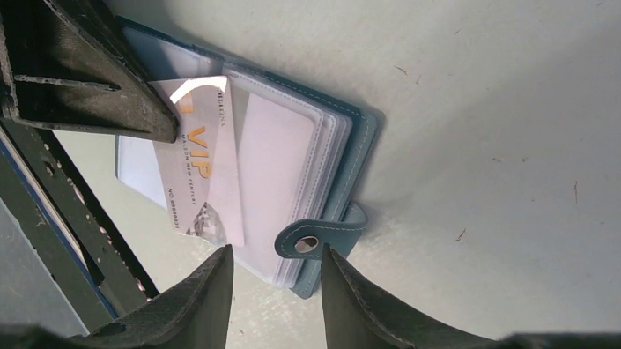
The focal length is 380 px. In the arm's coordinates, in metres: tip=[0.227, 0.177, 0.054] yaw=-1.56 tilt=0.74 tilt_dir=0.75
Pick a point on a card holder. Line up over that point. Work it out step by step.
Card holder: at (311, 233)
Going straight down, the gripper lands at: (275, 254)
Error right in the picture ≈ 0.011 m
Error up in the picture ≈ 0.009 m
Picture right, in the arm's axes = (cos(yaw), sin(yaw)) = (cos(-1.56), sin(-1.56)) = (0.011, -1.000)
Picture up, in the arm's axes = (-sin(yaw), cos(yaw)) = (1.000, 0.011)
Move = error right × picture right + error up × picture up = 0.011 × (0.011, -1.000) + 0.009 × (1.000, 0.011) = (0.009, -0.011) m
Goal = tip + move = (0.227, 0.177) + (0.009, -0.011) = (0.236, 0.166) m
Length of the move = √(0.009² + (-0.011)²) = 0.014 m
Already lined up (within 0.02 m)? 0.014 < 0.02, so yes
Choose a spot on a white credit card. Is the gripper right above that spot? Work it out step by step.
White credit card: at (197, 160)
Going straight down, the gripper lands at: (275, 254)
Error right in the picture ≈ -0.068 m
Error up in the picture ≈ 0.023 m
Picture right, in the arm's axes = (cos(yaw), sin(yaw)) = (cos(-1.56), sin(-1.56)) = (0.011, -1.000)
Picture up, in the arm's axes = (-sin(yaw), cos(yaw)) = (1.000, 0.011)
Move = error right × picture right + error up × picture up = -0.068 × (0.011, -1.000) + 0.023 × (1.000, 0.011) = (0.022, 0.068) m
Goal = tip + move = (0.227, 0.177) + (0.022, 0.068) = (0.249, 0.245) m
Length of the move = √(0.022² + 0.068²) = 0.071 m
Lined up (within 0.02 m)? 0.071 ≥ 0.02, so no
